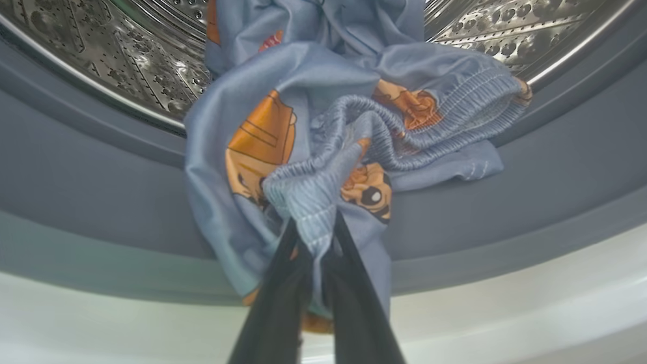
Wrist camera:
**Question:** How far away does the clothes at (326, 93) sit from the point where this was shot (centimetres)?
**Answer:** 12.4 cm

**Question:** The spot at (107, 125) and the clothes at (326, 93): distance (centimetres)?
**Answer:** 9.7 cm

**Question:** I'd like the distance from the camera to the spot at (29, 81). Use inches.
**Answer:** 4.7 in

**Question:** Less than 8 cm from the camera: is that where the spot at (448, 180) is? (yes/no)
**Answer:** no

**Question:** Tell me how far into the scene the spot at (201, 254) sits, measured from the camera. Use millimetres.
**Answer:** 120 mm

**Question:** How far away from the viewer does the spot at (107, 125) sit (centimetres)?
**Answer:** 13.6 cm

